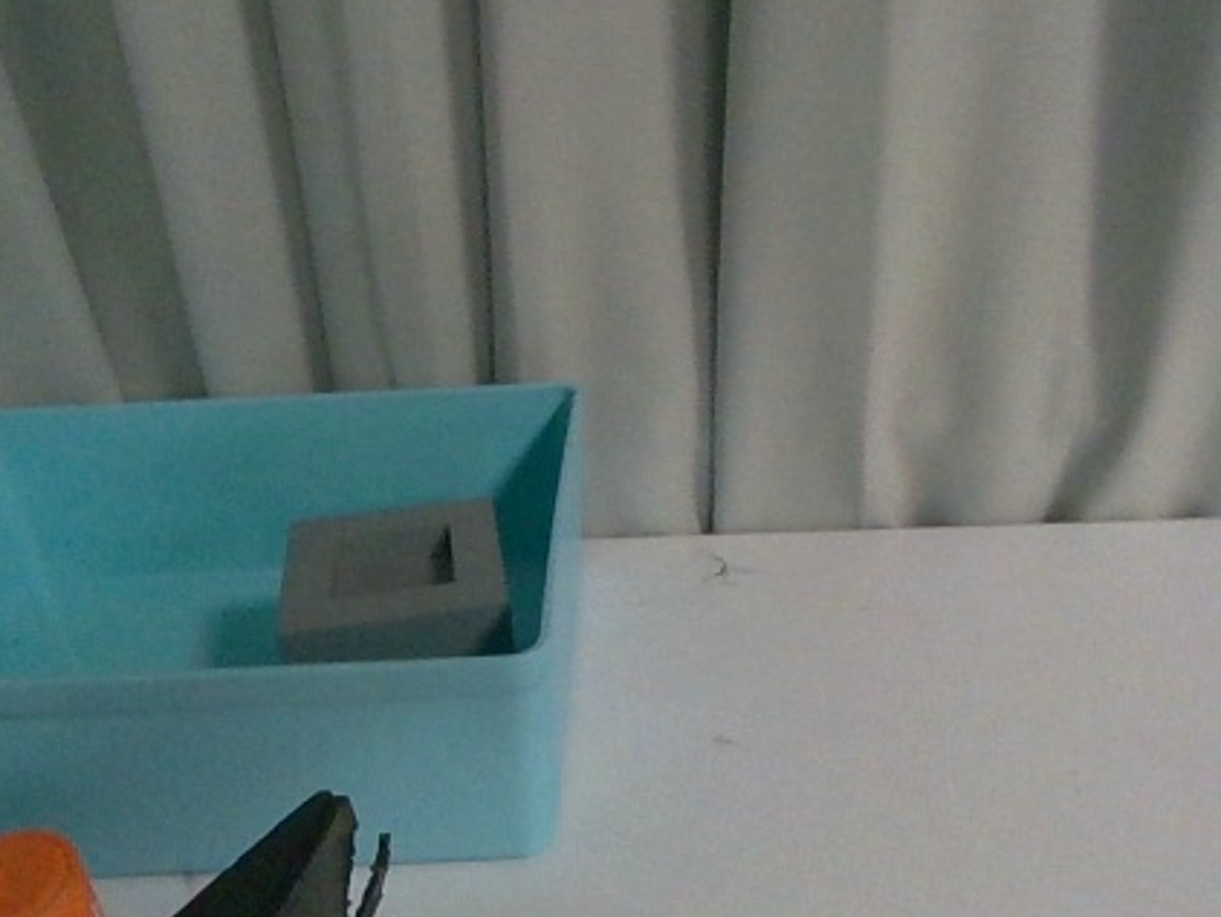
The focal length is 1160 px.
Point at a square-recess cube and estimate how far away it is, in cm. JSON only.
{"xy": [386, 585], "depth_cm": 49.0}
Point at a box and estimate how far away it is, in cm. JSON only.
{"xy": [27, 632], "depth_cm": 59.5}
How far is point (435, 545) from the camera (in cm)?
50.7
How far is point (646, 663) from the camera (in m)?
0.557
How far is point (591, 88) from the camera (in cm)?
51.5
